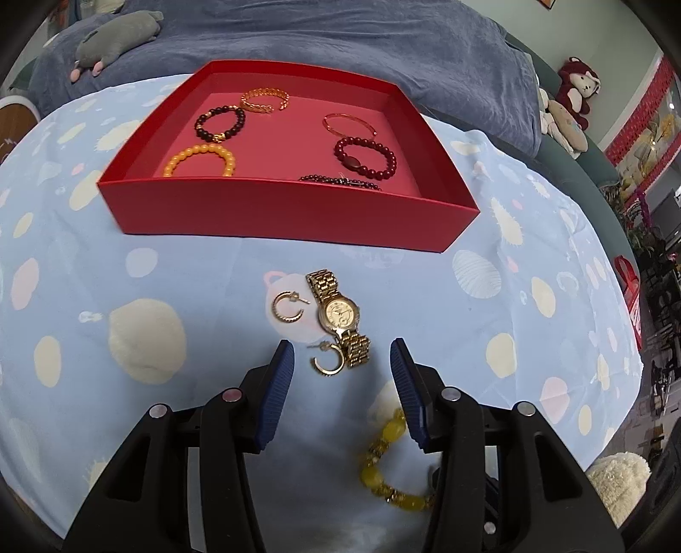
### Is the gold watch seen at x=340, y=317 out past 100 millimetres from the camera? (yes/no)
Yes

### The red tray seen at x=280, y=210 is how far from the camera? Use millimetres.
Around 138 millimetres

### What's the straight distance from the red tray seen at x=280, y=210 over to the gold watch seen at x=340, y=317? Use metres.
Around 0.068 metres

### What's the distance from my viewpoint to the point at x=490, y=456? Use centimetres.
Around 12.1 centimetres

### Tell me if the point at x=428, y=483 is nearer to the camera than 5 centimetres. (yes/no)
No

